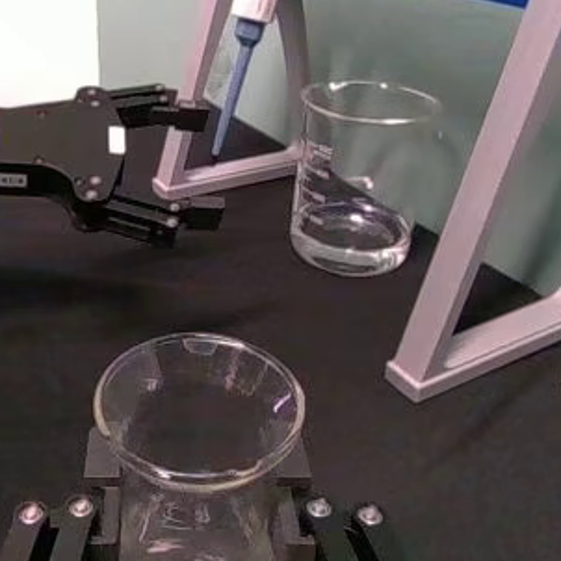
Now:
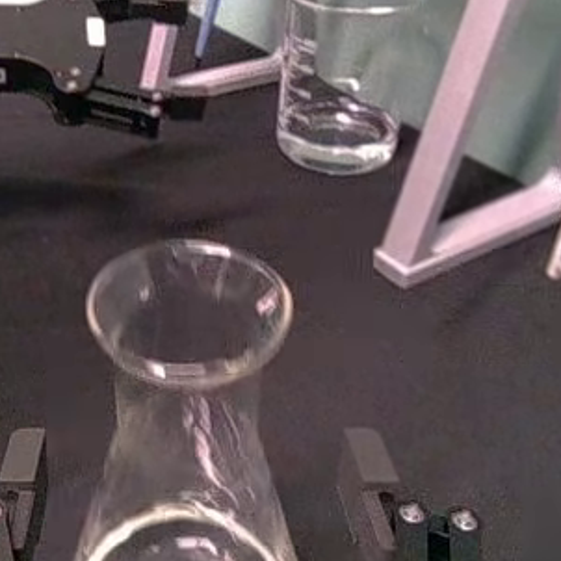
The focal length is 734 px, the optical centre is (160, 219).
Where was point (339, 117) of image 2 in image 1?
[352, 218]
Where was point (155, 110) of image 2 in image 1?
[172, 221]
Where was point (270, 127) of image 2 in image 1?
[284, 222]
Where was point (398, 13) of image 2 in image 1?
[413, 123]
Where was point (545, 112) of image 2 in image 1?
[558, 223]
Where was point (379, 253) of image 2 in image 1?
[391, 365]
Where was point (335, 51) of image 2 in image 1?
[349, 150]
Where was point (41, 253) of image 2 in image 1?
[53, 351]
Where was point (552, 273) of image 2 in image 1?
out of view
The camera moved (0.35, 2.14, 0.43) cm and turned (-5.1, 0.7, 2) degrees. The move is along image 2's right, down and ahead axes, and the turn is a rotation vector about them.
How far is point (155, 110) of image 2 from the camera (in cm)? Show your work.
In image 1: (172, 221)
Lens distortion: small
Without the rotation = (172, 221) rotated by (5.1, -0.7, -2) degrees = (162, 155)
Shift in y = 155 - 110 = 45 px
Pixels from centre = 155 - 219 = -64 px
Depth = (focal length × move down - pixels from centre × move ahead) / shift = (734 × 2.14 - (-64) × 0.43) / 45 = (1570.76 - (-27.52)) / 45 = 1598.28 / 45 = 35.5 cm
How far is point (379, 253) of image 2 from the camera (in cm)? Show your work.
In image 1: (391, 365)
Lens distortion: small
Without the rotation = (391, 365) rotated by (5.1, -0.7, -2) degrees = (382, 290)
Shift in y = 290 - 253 = 37 px
Pixels from centre = 290 - 219 = 71 px
Depth = (focal length × move down - pixels from centre × move ahead) / shift = (734 × 2.14 - 71 × 0.43) / 37 = (1570.76 - 30.53) / 37 = 1540.23 / 37 = 41.6 cm
